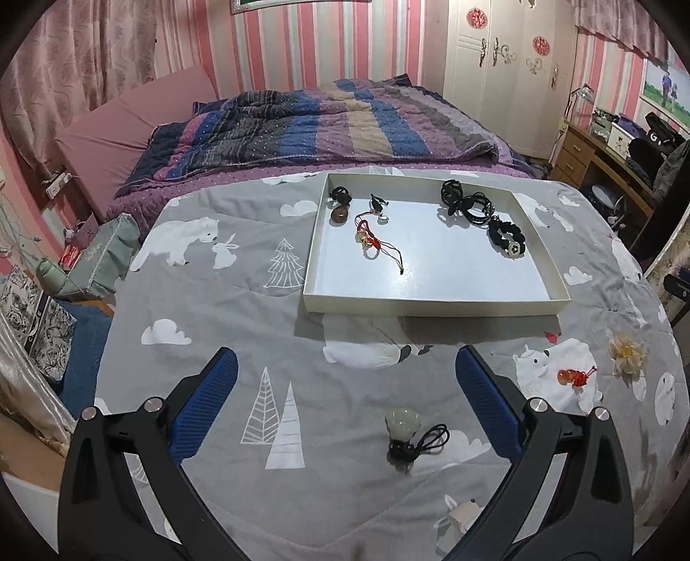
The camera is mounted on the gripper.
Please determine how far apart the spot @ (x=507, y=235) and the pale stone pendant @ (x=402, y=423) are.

31.3 cm

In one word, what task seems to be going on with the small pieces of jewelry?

Sorting

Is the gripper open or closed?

The gripper is open.

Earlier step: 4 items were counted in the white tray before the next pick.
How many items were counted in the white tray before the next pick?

4 items

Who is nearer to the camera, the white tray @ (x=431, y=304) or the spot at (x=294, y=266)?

the white tray @ (x=431, y=304)

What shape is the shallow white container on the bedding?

It is rectangular.

